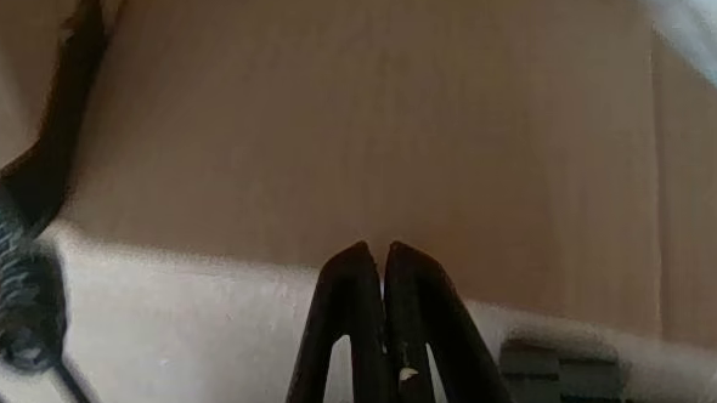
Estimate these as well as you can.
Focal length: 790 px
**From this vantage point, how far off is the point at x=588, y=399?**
approximately 30.3cm

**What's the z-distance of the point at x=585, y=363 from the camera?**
approximately 31.3cm

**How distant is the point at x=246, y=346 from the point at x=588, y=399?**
approximately 17.9cm

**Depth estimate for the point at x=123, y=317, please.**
approximately 40.0cm

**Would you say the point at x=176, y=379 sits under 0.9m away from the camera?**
yes

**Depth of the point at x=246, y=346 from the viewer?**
approximately 40.3cm

